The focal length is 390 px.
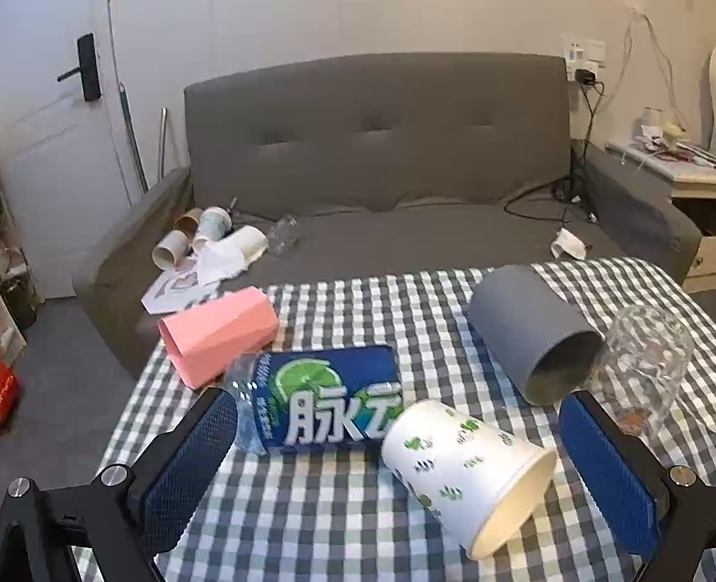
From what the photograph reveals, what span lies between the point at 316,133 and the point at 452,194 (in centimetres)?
41.9

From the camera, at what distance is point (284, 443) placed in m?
0.222

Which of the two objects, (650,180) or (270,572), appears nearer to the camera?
(270,572)

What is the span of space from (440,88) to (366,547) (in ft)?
3.501

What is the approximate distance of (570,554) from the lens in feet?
0.529

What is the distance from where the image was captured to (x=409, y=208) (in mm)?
1072

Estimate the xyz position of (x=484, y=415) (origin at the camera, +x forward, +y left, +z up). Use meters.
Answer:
(0.261, -0.089, -0.090)

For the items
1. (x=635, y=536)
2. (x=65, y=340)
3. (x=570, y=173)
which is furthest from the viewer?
(x=65, y=340)

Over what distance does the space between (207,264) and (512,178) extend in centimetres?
86.1

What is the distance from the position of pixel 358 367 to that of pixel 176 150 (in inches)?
48.38

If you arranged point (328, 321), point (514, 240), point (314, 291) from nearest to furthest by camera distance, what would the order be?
point (328, 321)
point (314, 291)
point (514, 240)

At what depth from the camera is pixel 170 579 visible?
17.2 centimetres

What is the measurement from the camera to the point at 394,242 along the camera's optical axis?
3.027 feet

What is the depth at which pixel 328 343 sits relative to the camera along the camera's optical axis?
0.348 meters

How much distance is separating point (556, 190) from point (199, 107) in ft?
3.594

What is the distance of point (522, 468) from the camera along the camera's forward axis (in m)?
0.153

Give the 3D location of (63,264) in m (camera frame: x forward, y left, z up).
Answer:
(1.417, 1.352, 0.107)

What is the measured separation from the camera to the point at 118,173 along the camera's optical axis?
120.0cm

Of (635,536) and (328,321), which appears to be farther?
(328,321)

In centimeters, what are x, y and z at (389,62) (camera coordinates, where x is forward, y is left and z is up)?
(94.4, -7.5, 62.4)

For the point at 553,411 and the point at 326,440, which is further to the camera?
the point at 553,411

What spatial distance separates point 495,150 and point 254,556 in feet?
3.583

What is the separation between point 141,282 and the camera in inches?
33.67
